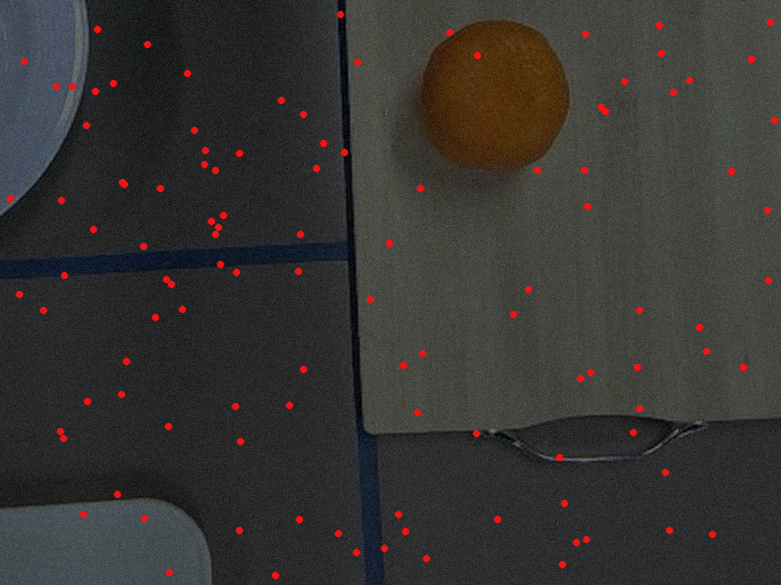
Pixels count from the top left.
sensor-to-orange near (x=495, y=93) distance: 42 cm
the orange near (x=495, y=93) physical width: 7 cm
